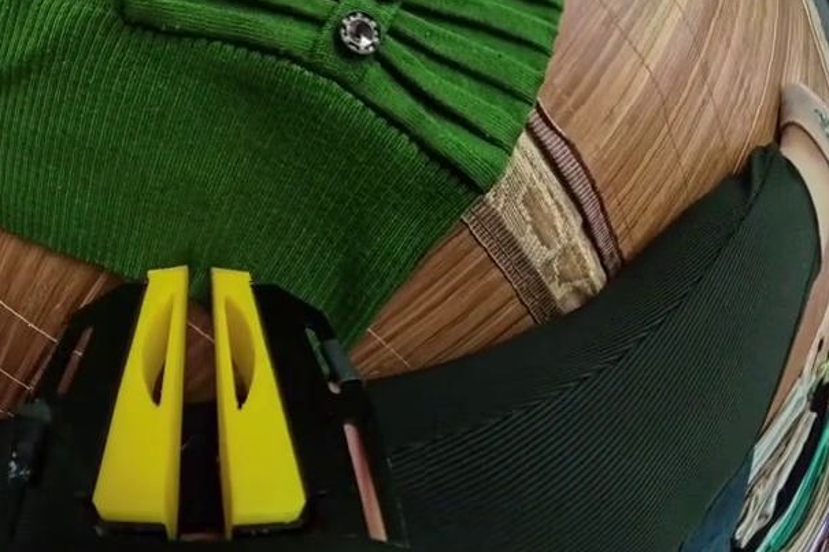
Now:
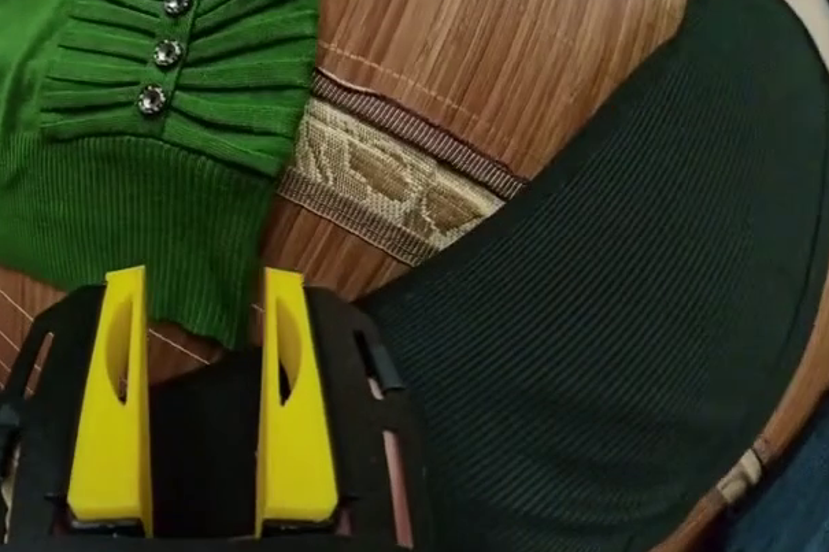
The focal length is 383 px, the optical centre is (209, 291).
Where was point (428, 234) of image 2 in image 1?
[550, 283]
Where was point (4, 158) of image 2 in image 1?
[7, 31]
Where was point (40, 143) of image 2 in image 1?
[105, 23]
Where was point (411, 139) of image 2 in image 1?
[576, 193]
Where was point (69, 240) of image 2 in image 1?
[105, 188]
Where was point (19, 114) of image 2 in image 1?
out of view
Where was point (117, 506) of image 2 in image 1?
on the gripper
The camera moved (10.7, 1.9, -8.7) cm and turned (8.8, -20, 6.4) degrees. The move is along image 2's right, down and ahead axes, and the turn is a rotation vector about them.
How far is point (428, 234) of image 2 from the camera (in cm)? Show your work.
Match in image 1: (550, 283)
Lens distortion: too large to triangulate
Depth by eye: about 16.8 cm
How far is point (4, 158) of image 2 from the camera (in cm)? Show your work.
Match in image 1: (7, 31)
Lens distortion: too large to triangulate
Depth by eye: about 25.2 cm
